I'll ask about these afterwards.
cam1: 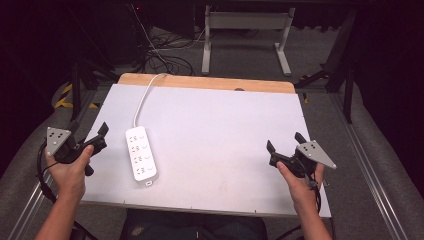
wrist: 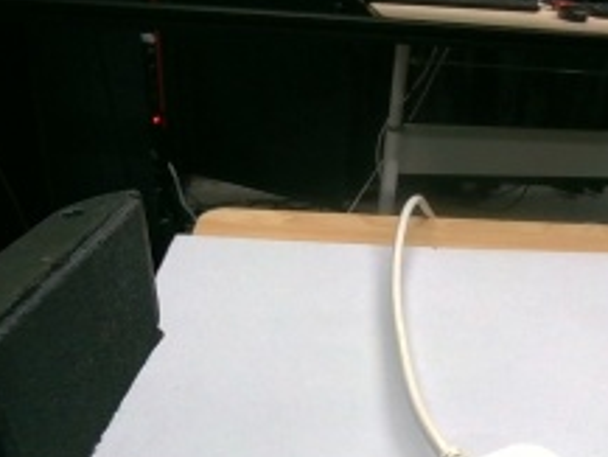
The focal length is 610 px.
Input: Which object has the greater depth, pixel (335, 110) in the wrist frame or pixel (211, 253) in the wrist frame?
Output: My answer is pixel (335, 110) in the wrist frame.
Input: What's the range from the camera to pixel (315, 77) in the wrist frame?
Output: Roughly 2.05 m.
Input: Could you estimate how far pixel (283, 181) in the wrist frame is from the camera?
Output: About 2.21 m from the camera.
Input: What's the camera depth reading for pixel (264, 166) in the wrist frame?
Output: Depth: 2.20 m.
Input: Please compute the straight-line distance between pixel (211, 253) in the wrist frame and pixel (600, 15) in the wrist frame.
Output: approx 1.41 m
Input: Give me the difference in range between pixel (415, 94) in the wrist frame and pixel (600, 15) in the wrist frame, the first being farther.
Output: About 0.81 m.
